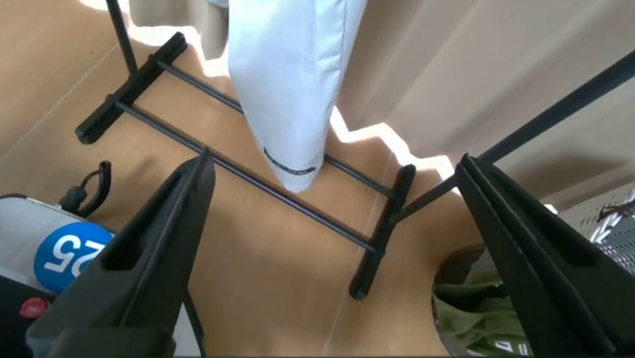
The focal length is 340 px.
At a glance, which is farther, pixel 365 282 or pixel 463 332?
pixel 365 282

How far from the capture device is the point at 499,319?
1.548 ft

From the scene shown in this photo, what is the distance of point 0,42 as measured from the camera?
85.8cm

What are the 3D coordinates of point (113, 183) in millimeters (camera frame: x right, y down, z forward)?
(-487, 10, 792)

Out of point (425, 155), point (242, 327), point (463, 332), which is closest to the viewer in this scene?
point (463, 332)

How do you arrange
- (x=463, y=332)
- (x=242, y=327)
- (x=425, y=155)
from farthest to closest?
1. (x=425, y=155)
2. (x=242, y=327)
3. (x=463, y=332)

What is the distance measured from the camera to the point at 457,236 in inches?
37.81

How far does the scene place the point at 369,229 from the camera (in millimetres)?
923

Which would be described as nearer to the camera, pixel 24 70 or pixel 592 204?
pixel 592 204

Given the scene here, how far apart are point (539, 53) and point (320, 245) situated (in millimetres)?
617

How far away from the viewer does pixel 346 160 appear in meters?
0.981

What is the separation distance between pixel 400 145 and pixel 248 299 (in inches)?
24.14

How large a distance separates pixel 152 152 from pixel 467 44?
76.4 cm

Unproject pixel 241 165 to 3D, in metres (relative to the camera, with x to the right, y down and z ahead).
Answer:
(-0.199, -0.035, 0.885)

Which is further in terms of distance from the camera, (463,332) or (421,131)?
(421,131)

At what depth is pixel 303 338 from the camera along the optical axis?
2.518ft

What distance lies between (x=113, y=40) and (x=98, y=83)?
14.0 cm

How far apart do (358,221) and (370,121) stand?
29.7 cm

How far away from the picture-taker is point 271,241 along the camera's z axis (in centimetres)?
82.5

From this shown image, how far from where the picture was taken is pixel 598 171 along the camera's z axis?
845 millimetres

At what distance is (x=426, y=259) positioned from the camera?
91.3 cm

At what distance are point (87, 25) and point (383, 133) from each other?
89.9 centimetres

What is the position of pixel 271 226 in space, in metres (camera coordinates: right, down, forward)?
(-0.114, 0.119, 0.839)
